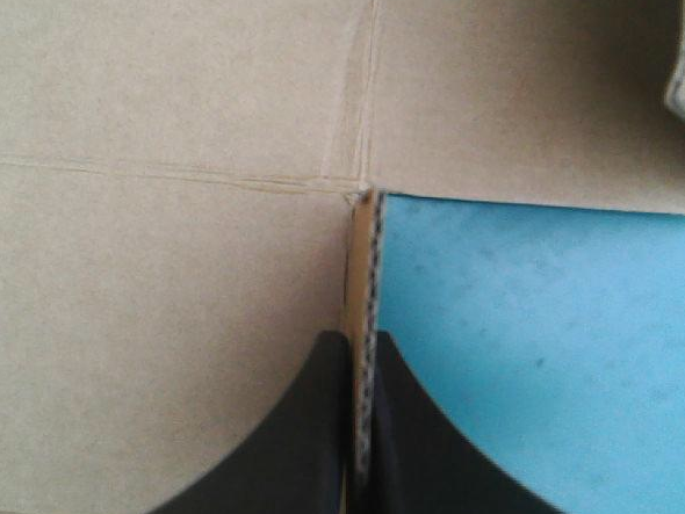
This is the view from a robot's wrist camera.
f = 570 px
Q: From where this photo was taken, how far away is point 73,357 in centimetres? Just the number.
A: 17.1
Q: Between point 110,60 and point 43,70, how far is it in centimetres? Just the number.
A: 2.1
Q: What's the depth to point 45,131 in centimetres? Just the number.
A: 17.3
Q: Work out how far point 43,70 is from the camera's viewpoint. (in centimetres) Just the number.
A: 17.4
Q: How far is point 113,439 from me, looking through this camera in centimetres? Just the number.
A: 17.0
